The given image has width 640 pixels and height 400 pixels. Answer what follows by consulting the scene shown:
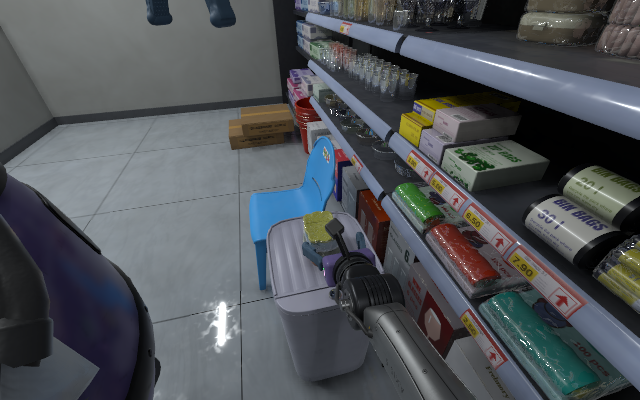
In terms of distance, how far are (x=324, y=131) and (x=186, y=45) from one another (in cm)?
186.5

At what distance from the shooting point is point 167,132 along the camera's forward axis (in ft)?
8.450

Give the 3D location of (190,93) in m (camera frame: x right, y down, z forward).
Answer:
(-1.320, -1.086, 2.918)

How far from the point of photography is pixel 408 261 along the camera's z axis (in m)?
0.893

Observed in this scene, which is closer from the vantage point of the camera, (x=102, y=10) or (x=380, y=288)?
(x=380, y=288)

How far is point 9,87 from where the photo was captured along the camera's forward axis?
2.307 meters

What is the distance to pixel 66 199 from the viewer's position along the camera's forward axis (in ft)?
5.730

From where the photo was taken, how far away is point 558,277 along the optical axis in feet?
1.241

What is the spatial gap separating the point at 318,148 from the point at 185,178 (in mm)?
1183

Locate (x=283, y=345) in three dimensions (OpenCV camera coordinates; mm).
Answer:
(-126, 502, 987)

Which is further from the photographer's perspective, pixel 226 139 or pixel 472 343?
pixel 226 139

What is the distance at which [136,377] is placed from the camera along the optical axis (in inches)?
10.04

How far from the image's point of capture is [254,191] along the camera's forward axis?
1765 mm

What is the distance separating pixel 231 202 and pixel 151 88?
6.406 feet

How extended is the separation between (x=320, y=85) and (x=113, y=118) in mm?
2391

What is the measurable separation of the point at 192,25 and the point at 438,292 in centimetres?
299.3

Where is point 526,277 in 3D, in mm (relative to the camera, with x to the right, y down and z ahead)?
(298, 112, 413)

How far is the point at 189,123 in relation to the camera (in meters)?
2.745

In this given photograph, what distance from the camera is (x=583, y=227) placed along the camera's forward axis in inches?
14.56

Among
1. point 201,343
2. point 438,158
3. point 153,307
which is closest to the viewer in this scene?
point 438,158

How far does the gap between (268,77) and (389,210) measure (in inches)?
103.39

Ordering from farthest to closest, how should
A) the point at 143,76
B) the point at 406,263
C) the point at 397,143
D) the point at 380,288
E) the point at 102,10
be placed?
the point at 143,76
the point at 102,10
the point at 406,263
the point at 397,143
the point at 380,288

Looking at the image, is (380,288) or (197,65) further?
(197,65)
